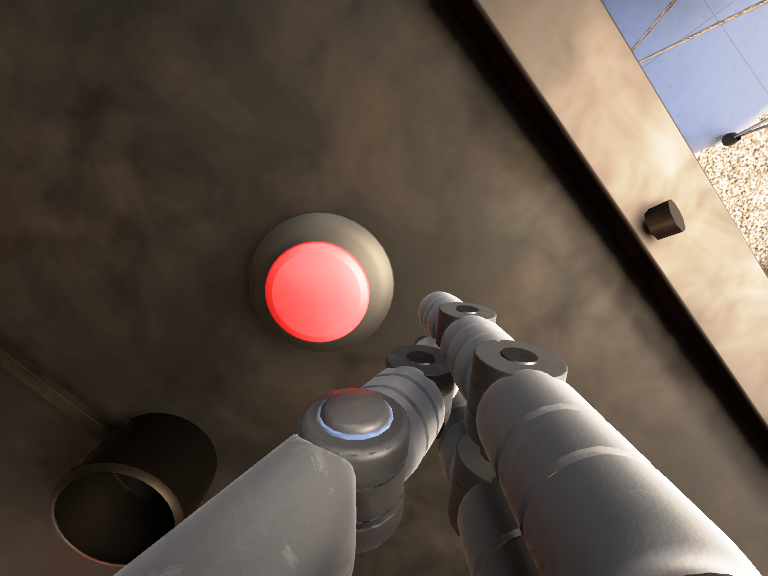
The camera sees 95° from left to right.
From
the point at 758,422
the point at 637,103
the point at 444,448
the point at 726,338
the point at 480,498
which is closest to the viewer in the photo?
the point at 480,498

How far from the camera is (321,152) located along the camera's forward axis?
0.246 metres

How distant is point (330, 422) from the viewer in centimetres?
7.9

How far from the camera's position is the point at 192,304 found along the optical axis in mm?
271

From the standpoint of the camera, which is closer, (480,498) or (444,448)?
(480,498)

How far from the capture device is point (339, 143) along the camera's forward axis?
245 mm

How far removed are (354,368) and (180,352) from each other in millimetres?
139

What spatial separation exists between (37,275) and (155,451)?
0.158 m

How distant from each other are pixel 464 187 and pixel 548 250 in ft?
0.270

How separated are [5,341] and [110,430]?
10.4 centimetres

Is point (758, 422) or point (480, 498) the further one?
point (758, 422)

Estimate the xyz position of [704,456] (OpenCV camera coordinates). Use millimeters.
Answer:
(296, 156, 324)

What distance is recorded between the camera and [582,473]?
0.175ft

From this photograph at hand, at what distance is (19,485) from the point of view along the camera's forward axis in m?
0.306

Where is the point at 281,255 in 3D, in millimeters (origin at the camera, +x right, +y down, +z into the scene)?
(-68, -22, 233)

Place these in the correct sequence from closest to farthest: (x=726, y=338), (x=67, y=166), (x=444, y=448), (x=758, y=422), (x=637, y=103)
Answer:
1. (x=444, y=448)
2. (x=637, y=103)
3. (x=67, y=166)
4. (x=726, y=338)
5. (x=758, y=422)

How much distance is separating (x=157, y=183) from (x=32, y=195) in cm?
8.8

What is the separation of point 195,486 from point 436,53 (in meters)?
0.357

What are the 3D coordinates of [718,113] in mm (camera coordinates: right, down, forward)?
(742, -387, 778)

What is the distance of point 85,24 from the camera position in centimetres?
22.2

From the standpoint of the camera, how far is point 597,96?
22.0cm

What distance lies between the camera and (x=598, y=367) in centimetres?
29.7
